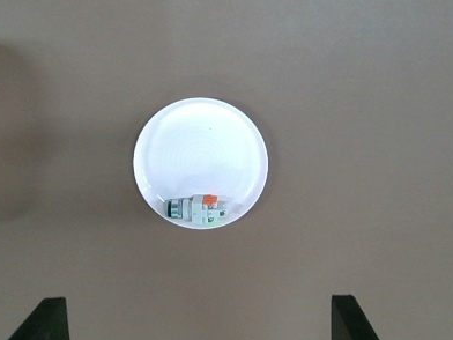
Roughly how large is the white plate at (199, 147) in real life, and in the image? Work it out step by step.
True size ≈ 18.4 cm
Edges: (133, 163), (267, 163)
Size in the image = 267 − 133 = 134 px
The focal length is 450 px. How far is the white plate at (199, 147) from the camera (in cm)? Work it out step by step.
Distance from the camera = focal length × true size ÷ size in the image = 450 × 18.4 ÷ 134 = 61.8 cm
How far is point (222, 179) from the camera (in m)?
0.625
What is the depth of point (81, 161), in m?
0.635
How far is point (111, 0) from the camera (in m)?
0.595
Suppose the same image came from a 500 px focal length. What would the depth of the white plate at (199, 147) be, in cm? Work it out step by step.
Distance from the camera = focal length × true size ÷ size in the image = 500 × 18.4 ÷ 134 = 68.7 cm
